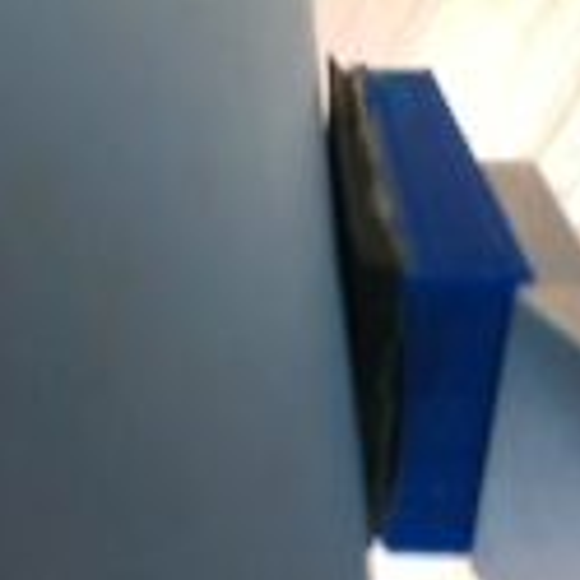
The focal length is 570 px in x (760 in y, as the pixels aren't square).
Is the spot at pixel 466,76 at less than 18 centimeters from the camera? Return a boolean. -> false
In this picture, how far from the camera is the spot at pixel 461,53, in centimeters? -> I'd estimate 25.5 centimeters.
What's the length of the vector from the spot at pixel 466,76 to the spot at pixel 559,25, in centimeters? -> About 4.1 centimeters.
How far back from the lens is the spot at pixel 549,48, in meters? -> I'd say 0.252 meters.
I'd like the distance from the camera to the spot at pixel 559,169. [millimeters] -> I'd estimate 265 millimeters.
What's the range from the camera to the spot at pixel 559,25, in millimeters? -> It's about 249 millimeters away.
